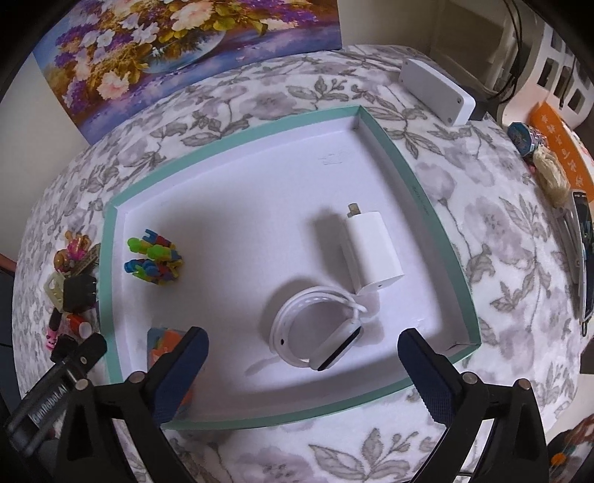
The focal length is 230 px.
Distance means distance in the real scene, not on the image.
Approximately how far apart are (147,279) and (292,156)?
16.7cm

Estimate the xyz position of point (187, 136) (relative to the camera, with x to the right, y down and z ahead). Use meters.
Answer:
(-0.147, -0.163, 0.238)

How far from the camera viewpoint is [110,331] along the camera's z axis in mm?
151

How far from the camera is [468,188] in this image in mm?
175

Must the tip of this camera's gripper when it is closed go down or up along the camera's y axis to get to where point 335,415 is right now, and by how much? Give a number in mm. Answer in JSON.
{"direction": "down", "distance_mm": 74}

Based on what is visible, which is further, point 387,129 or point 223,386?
point 387,129

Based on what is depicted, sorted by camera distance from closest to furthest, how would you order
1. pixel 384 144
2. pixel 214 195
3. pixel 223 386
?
pixel 223 386
pixel 384 144
pixel 214 195

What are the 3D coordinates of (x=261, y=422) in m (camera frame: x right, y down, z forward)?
(-0.025, 0.103, 0.119)

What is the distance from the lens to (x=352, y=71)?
0.248 meters

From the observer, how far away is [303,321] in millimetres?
157

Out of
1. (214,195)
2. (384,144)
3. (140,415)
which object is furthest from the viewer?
(214,195)

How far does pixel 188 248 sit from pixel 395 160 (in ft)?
0.638

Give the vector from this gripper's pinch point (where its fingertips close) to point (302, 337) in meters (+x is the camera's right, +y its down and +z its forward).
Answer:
(0.000, 0.016, 0.025)

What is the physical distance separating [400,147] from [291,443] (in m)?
0.282

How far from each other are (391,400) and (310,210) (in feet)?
0.527

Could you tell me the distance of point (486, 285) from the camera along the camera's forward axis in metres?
0.148

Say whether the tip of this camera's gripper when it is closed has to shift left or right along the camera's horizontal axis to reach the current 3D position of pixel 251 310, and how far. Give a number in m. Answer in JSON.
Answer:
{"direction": "left", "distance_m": 0.037}

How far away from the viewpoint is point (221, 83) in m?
0.276

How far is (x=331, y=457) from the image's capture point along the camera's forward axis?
0.410ft

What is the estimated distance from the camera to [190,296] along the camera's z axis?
0.172 metres

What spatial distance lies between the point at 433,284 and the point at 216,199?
0.199m

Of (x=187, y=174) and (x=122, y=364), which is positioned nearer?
(x=122, y=364)

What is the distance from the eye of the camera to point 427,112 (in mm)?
211

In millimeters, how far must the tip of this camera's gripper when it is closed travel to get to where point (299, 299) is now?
20

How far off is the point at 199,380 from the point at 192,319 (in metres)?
0.050

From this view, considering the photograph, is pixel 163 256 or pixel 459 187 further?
pixel 459 187

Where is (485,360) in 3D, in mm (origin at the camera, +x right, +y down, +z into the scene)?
(153, 82, 130)
